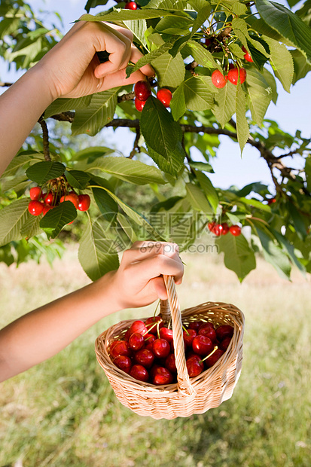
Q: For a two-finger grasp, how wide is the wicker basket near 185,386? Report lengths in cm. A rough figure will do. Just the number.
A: 17
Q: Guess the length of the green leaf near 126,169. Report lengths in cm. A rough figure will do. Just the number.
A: 11
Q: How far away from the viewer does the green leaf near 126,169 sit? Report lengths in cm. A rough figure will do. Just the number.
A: 70
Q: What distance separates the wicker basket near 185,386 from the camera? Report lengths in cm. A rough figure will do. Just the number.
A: 63
